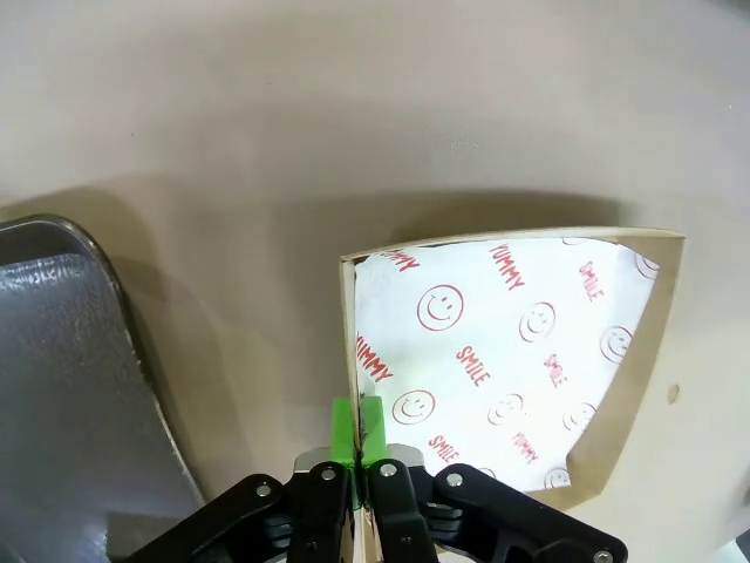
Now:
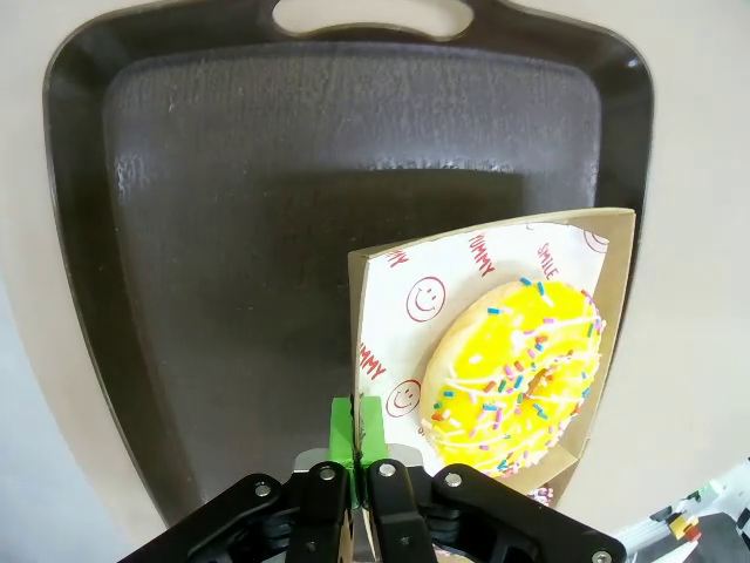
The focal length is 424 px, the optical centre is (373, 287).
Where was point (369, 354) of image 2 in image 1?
moved
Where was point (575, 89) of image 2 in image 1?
[79, 283]
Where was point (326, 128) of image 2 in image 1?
out of view
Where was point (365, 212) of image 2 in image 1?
out of view
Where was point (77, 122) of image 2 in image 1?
out of view
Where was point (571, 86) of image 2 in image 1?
[72, 280]
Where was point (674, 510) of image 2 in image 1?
out of view
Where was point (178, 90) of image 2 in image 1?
out of view
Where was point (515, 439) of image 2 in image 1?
out of view
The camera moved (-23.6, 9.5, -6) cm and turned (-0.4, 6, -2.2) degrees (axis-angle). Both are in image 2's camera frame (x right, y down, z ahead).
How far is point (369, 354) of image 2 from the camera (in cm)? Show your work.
Match in image 1: it moved, so can't triangulate
Estimated depth ≈ 14.6 cm
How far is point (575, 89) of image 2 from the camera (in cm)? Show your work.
Match in image 1: (79, 283)
Lens distortion: too large to triangulate
Estimated depth ≈ 18.7 cm
